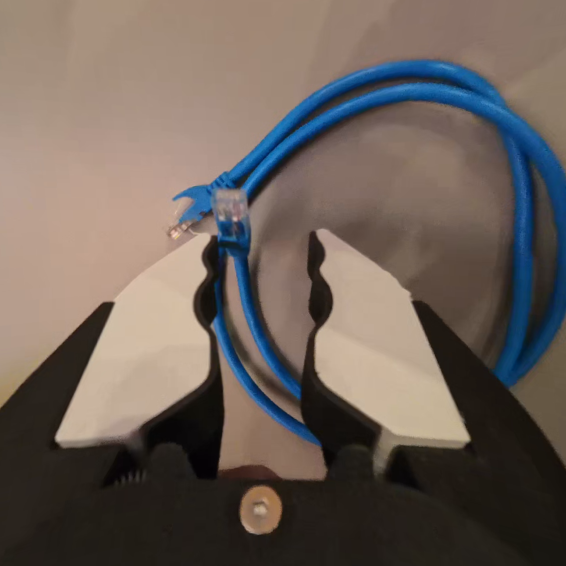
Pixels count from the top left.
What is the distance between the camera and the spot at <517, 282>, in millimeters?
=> Somewhere near 143 millimeters.
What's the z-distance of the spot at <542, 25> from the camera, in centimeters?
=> The spot at <542, 25> sits about 12.3 centimeters away.
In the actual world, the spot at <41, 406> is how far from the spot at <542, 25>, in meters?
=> Roughly 0.185 meters in a straight line.
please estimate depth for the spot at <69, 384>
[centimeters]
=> It's roughly 6.9 centimeters from the lens.
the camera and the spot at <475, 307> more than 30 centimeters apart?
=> No
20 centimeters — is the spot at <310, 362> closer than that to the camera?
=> Yes
